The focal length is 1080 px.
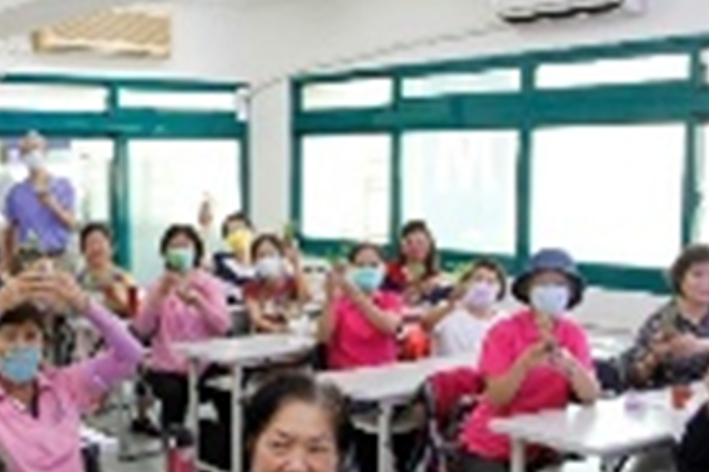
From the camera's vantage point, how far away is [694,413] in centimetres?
408

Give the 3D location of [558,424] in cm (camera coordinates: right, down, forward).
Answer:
(75, 71, 416)

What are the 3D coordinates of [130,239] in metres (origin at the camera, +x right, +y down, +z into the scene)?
(-2.01, 0.03, 9.57)

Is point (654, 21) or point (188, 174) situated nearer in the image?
point (654, 21)

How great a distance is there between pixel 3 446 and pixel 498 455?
2.12m

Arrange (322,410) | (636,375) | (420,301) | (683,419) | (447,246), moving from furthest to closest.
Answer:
(447,246)
(420,301)
(636,375)
(683,419)
(322,410)

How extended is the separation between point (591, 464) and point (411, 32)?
17.2 feet

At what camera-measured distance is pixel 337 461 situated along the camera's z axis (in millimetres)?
2105

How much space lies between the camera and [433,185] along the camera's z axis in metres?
9.01

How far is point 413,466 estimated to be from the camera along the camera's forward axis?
5.45 m

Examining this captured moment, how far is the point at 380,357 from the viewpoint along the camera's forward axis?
573 cm

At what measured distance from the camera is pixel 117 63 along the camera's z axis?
928 cm

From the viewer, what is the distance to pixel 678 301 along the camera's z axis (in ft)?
16.7

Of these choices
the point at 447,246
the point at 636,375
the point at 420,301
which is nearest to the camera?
the point at 636,375

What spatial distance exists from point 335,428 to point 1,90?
724 centimetres

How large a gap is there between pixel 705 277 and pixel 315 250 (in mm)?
5506

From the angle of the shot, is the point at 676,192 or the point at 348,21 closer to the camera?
the point at 676,192

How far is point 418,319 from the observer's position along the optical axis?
5989 mm

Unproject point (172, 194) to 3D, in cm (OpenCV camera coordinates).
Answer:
(-168, -38, 992)

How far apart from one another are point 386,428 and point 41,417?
2155mm

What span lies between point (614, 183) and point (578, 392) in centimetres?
354

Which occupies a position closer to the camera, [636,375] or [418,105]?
[636,375]

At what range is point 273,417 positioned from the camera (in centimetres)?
210
